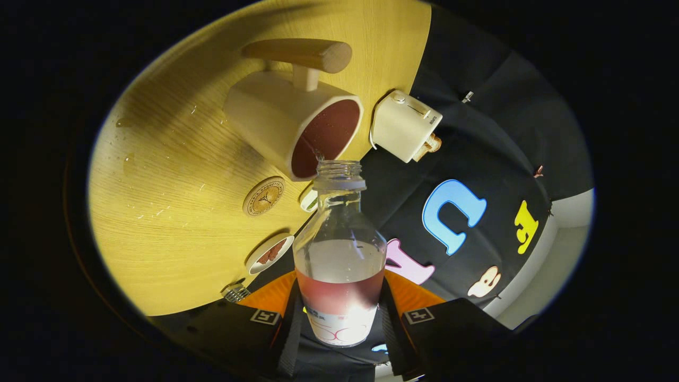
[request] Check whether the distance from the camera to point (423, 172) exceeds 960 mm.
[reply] No
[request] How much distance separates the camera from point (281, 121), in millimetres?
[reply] The camera sees point (281, 121) at a depth of 75 mm.
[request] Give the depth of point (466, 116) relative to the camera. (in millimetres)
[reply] The depth of point (466, 116) is 687 mm.
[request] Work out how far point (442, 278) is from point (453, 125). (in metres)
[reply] Going straight from point (442, 278) to point (453, 125) covers 0.873 m.
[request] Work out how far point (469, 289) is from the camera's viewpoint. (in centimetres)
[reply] The depth of point (469, 289) is 59.2 cm.
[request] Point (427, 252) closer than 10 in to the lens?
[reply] No
